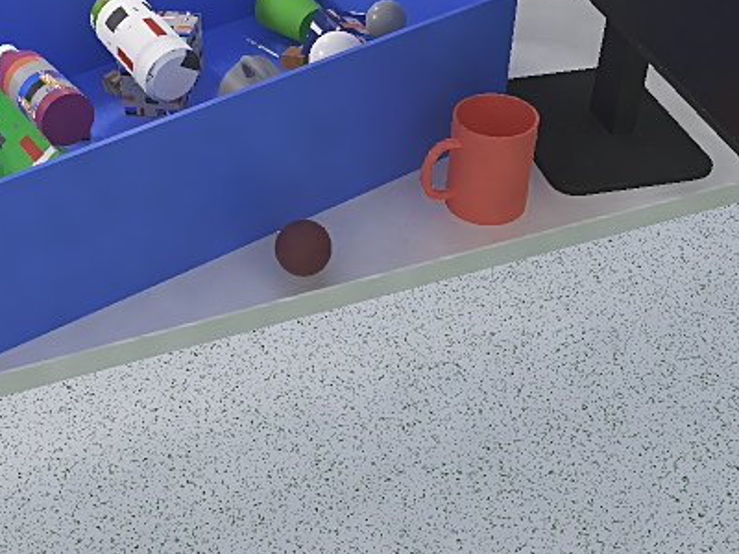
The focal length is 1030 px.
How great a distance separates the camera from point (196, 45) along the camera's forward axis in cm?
119.6

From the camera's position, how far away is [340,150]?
1.00 metres

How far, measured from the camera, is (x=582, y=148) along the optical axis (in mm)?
1113

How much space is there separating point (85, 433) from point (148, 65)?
103.6 cm

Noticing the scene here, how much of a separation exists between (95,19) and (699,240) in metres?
1.63

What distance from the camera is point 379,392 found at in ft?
6.54

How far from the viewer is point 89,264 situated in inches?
34.68

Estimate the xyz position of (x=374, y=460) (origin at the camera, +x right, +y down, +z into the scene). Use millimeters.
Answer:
(4, 325, 1873)

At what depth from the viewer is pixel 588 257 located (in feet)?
7.59

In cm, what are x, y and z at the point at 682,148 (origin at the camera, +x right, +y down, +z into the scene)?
(32.0, -13.4, 111.7)

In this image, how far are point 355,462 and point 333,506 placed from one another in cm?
10.3

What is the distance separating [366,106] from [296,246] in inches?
6.44

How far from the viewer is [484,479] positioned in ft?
6.09

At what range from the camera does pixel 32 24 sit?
114.5 cm

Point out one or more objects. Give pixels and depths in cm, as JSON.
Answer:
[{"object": "bottle", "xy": [43, 95], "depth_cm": 92.0}, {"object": "mug", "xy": [486, 163], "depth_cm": 98.0}, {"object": "cup", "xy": [285, 8], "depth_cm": 124.7}]
